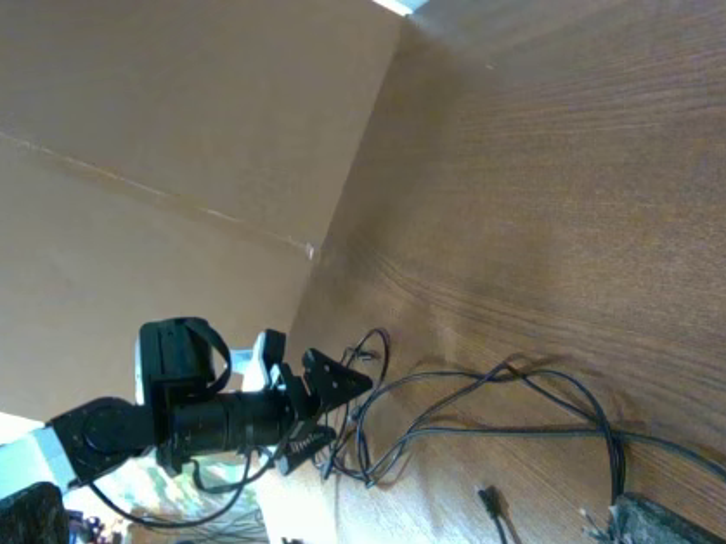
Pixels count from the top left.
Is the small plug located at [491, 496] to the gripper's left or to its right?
It's right for the small plug located at [491, 496].
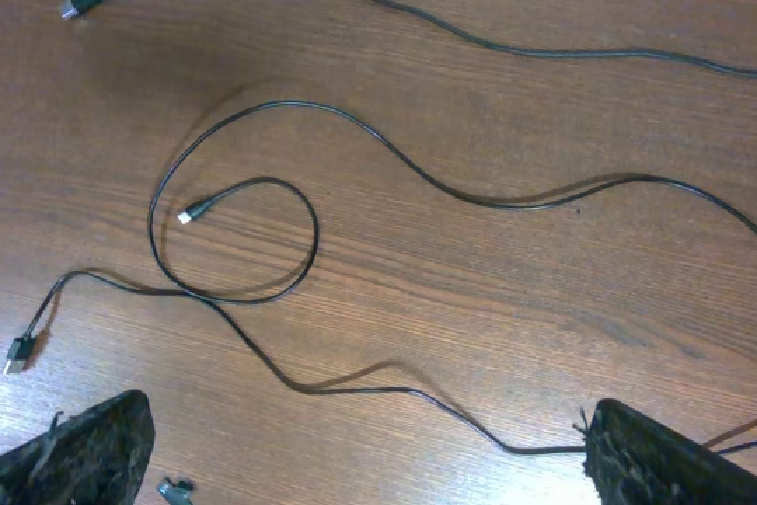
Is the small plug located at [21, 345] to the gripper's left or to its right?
It's left for the small plug located at [21, 345].
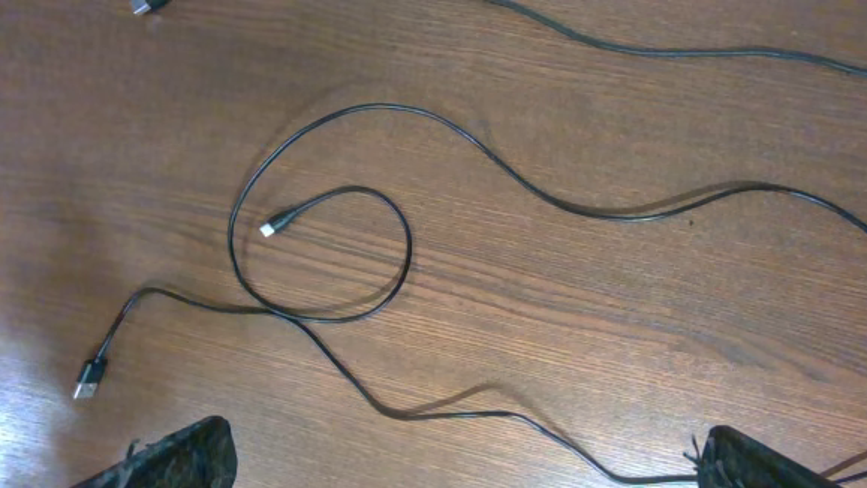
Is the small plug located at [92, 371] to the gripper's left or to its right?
It's left for the small plug located at [92, 371].
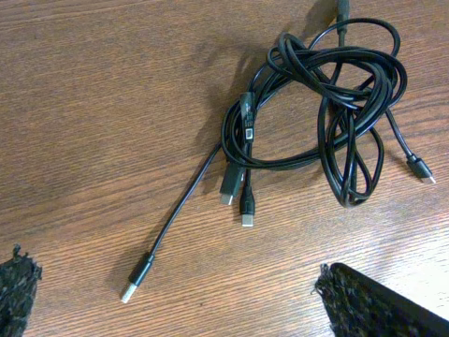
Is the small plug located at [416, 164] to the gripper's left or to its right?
It's right for the small plug located at [416, 164].
